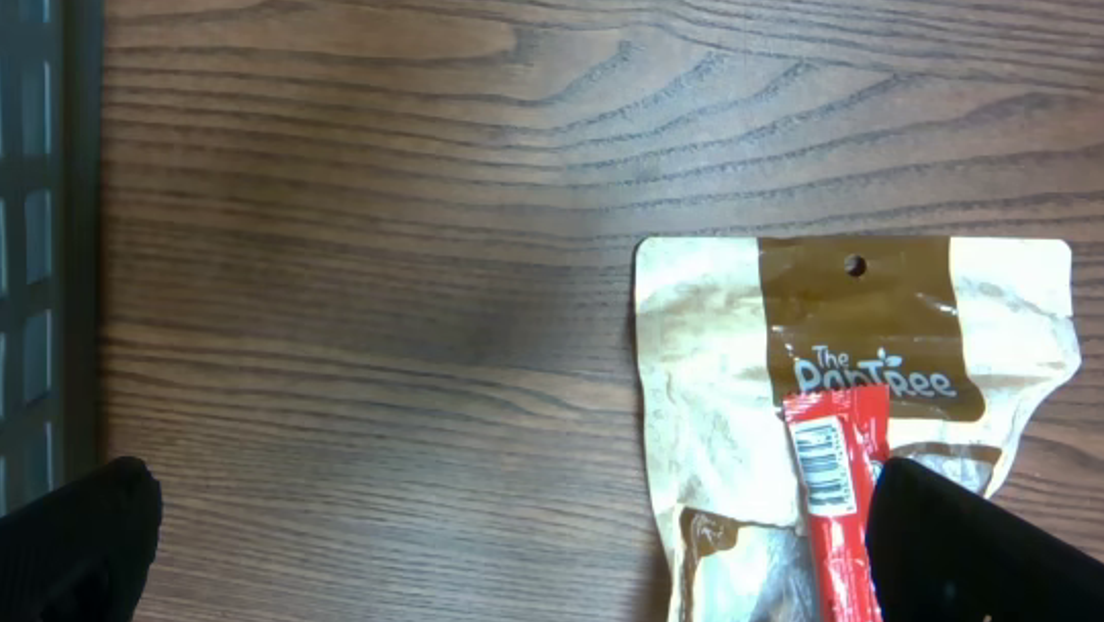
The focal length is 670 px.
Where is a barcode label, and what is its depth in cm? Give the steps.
Position in the image: (816, 434)
Edges: (814, 420), (832, 514)
Apparent size = sqrt((832 - 814)^2 + (514 - 420)^2) = 96 px
True size: about 3.4 cm
Depth = focal length * true size / apparent size = 670 * 3.4 / 96 = 23.7 cm
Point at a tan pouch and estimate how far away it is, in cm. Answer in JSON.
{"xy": [925, 314], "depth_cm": 23.7}
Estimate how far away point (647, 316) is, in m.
0.244
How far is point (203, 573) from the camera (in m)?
0.269
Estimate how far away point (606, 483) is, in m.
0.259
